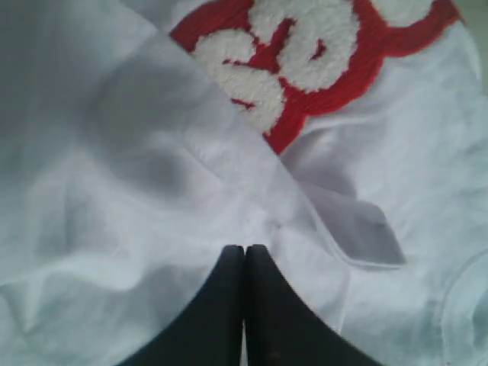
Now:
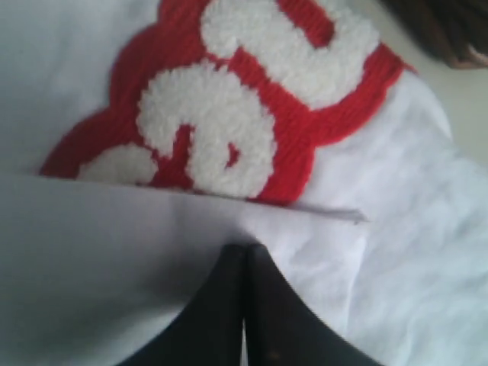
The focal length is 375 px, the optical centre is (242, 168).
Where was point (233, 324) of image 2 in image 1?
on the gripper
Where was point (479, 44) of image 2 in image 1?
out of view
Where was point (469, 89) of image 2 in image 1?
out of view
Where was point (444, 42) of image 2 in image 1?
out of view
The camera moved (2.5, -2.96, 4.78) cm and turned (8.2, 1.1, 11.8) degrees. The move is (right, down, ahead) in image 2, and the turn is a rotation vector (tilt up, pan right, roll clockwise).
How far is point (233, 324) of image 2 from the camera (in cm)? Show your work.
In image 1: it moves with the camera, so can't triangulate
Depth ≈ 7.9 cm
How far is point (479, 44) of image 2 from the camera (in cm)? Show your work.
In image 1: out of view, so can't triangulate
Depth ≈ 15.4 cm
